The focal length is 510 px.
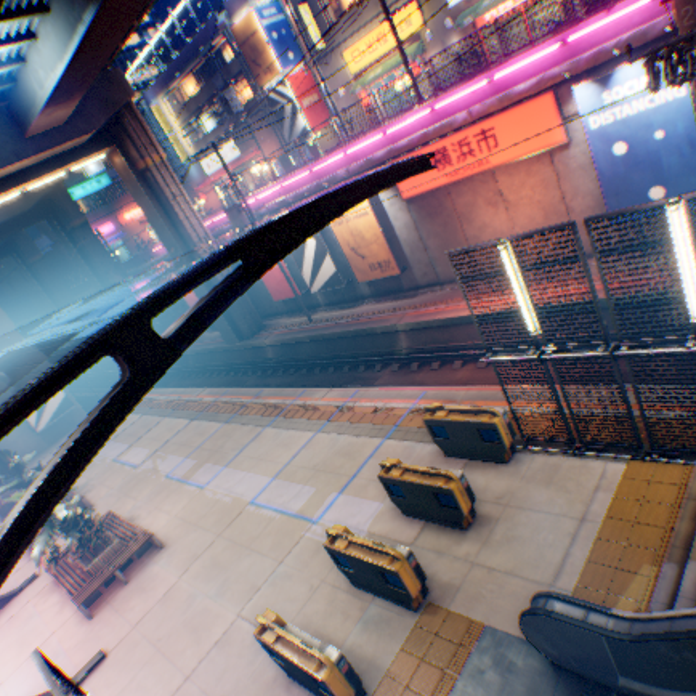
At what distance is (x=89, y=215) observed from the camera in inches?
2177

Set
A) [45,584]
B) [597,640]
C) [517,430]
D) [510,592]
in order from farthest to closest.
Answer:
[45,584], [517,430], [510,592], [597,640]

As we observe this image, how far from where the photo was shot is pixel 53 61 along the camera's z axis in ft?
60.1

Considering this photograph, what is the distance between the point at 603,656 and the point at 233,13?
43.7 m

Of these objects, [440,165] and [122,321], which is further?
[440,165]

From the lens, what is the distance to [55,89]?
19.3m

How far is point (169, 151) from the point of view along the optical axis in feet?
167

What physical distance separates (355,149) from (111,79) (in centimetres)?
1355

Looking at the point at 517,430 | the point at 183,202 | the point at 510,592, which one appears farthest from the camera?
the point at 183,202

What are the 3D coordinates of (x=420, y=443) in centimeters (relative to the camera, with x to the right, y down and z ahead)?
(193, 259, 1375)

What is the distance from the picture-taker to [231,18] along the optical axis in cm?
3831

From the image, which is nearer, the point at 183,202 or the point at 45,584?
the point at 45,584

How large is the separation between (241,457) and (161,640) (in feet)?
22.9

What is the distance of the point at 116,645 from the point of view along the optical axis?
12032 millimetres

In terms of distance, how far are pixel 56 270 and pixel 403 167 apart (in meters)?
54.9

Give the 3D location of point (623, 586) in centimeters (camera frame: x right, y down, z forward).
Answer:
(427, 373, 800)

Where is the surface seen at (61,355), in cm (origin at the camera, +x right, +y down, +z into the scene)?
(-477, 14, 831)

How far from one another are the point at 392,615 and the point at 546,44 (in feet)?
53.4

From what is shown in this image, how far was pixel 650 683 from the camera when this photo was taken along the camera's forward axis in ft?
20.6

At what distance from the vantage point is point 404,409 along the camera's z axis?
51.2ft

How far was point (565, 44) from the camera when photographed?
1563 cm

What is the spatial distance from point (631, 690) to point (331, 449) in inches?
393

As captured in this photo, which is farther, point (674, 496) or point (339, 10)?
point (339, 10)
